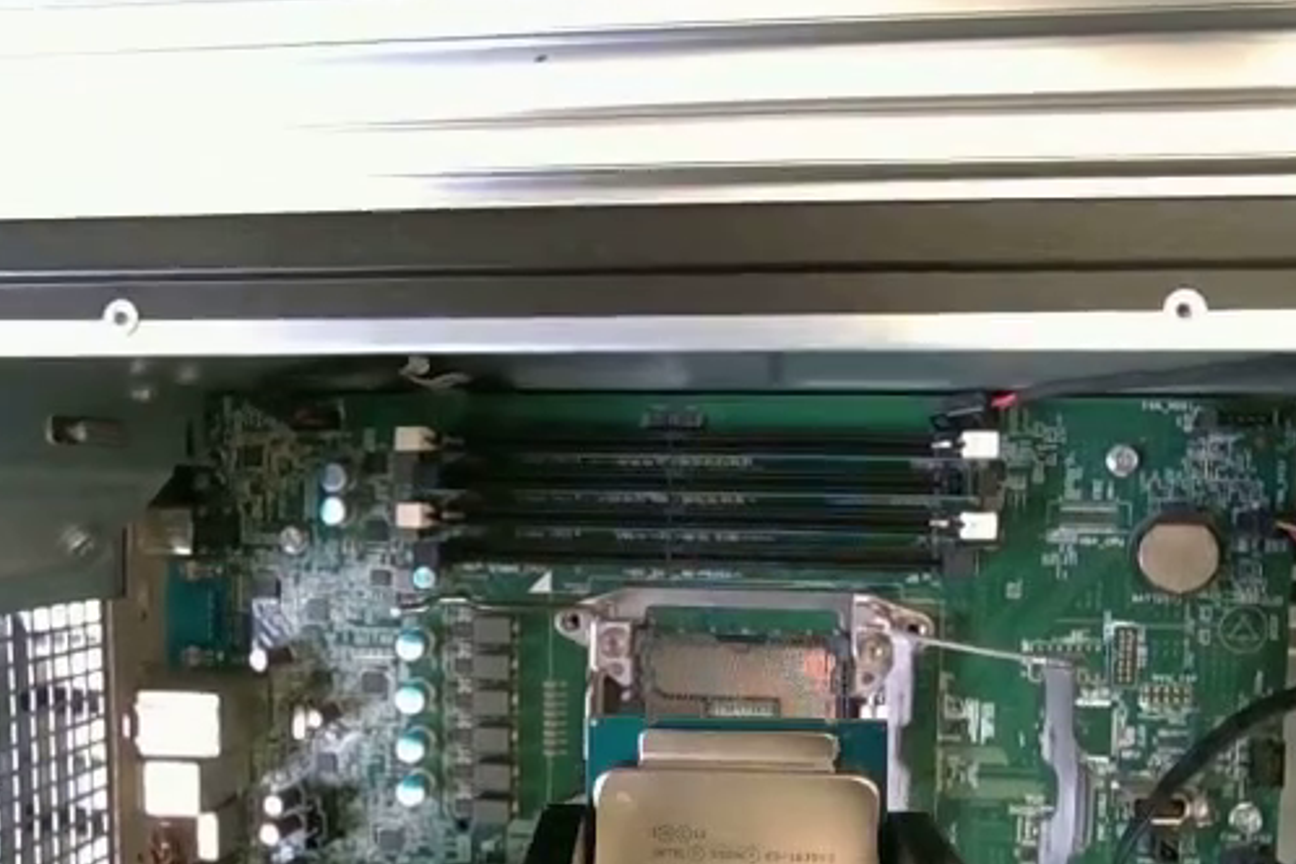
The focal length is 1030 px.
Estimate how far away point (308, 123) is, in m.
0.313
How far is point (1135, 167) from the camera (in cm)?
28.9
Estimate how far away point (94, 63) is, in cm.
31.9
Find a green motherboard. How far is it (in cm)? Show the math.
Pixel: (402, 550)
Edges: (170, 662), (1281, 674)
Size in the image = sqrt((1281 - 170)^2 + (674 - 662)^2) = 1111 px
Physical size: about 30.5 cm
Depth = focal length * physical size / size in the image = 1030 * 30.5 / 1111 = 28.3 cm
